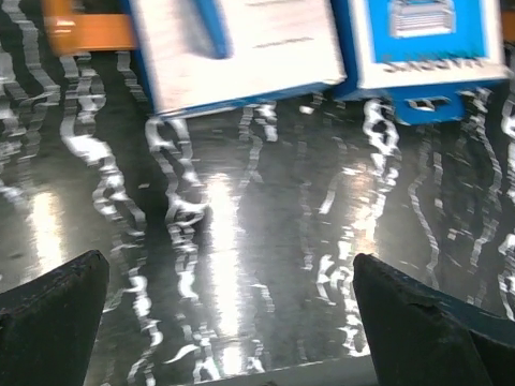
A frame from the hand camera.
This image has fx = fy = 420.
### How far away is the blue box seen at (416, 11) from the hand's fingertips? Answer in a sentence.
The Euclidean distance from the gripper fingertips to the blue box seen at (416, 11) is 21.5 centimetres.

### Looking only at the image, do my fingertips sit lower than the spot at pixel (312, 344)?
No.

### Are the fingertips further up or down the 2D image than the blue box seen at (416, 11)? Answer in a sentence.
In the 2D image, the fingertips appear further down.

